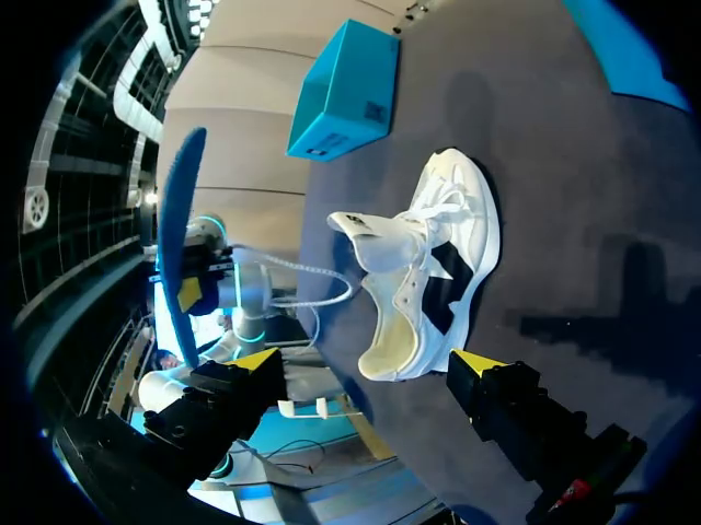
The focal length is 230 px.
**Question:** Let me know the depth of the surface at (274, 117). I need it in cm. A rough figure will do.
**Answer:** 141

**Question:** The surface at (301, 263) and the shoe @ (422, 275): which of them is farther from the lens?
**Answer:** surface at (301, 263)

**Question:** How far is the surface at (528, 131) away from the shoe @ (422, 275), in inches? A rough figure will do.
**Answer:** 8

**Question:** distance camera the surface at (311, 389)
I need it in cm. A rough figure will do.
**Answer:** 124

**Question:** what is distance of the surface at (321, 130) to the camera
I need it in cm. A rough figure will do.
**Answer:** 42

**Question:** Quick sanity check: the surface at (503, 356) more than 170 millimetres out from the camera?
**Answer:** yes

